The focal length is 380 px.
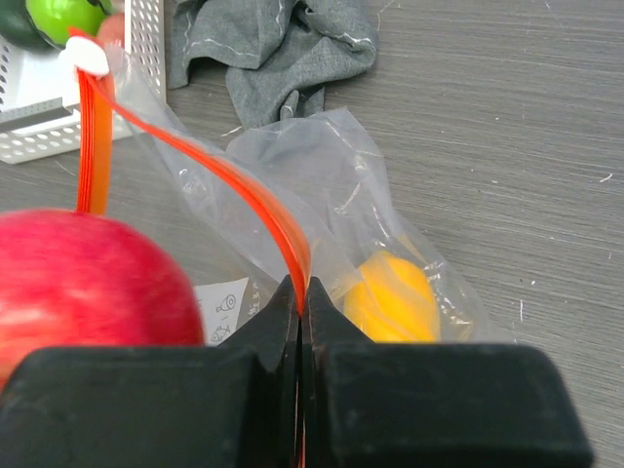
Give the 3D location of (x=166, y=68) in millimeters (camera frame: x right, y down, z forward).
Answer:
(-156, -188, 421)

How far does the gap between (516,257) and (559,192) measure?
70mm

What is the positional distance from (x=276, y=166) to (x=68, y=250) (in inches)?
10.14

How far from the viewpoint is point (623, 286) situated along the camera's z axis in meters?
0.291

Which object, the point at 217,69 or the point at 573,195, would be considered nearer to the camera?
the point at 573,195

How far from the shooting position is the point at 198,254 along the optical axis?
358 mm

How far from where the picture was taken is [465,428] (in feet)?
0.099

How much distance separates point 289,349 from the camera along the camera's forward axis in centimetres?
8.1

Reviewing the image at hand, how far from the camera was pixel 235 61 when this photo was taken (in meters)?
0.379

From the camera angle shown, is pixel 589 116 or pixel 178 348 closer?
pixel 178 348

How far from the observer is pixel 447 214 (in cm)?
33.0

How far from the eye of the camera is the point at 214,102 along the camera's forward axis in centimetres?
40.7

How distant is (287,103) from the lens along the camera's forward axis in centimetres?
34.1

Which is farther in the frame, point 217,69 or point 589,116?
point 217,69

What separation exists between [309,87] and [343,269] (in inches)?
7.38

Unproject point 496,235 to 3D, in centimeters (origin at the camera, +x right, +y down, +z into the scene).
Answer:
(15.9, -0.2, 31.8)

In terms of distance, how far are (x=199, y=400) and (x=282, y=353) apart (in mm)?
46
